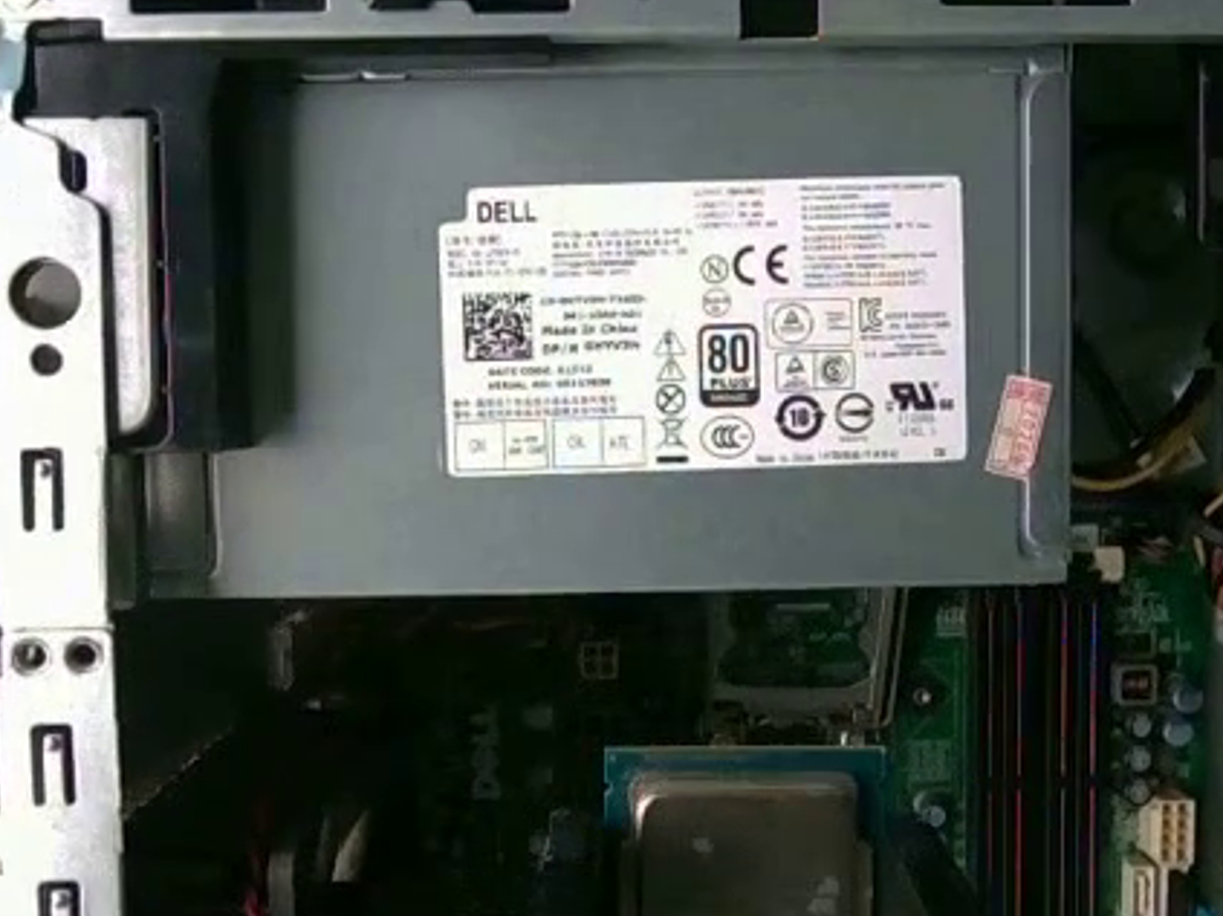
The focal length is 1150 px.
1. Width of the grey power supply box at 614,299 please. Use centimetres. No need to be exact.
8 cm, roughly.
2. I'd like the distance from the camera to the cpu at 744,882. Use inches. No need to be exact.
It's roughly 6 in from the lens.
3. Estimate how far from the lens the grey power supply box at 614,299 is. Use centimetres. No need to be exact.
17 cm.
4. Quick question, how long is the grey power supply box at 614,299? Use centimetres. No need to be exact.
It measures roughly 12 cm.
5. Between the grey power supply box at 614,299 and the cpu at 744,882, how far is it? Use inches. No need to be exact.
I'd say 3 in.
